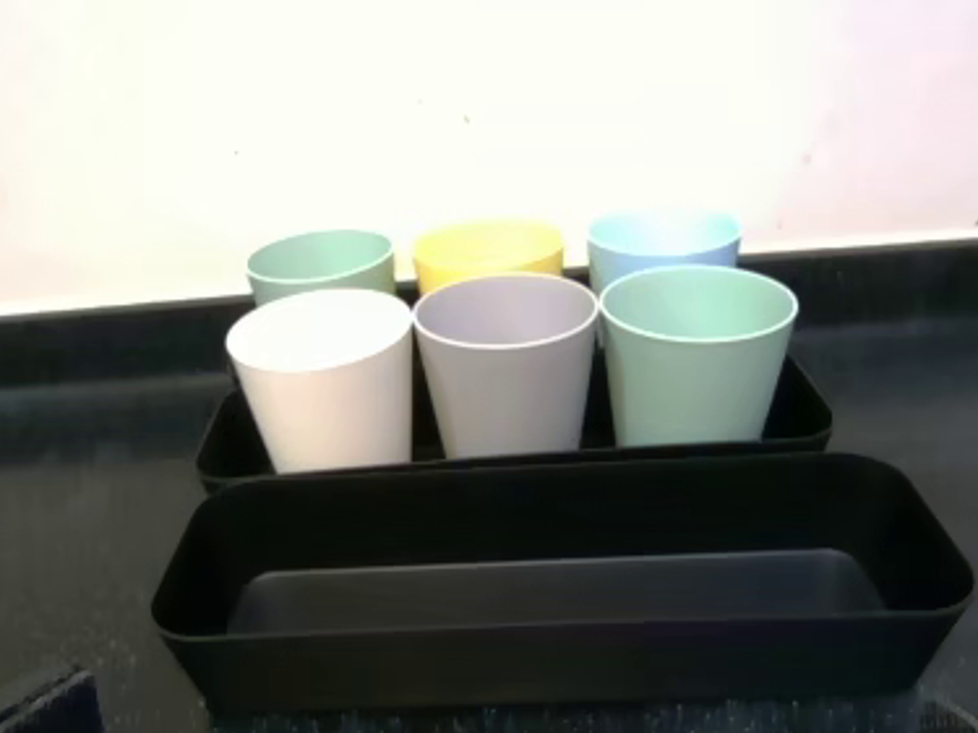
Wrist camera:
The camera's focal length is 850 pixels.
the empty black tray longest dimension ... 26.8 centimetres
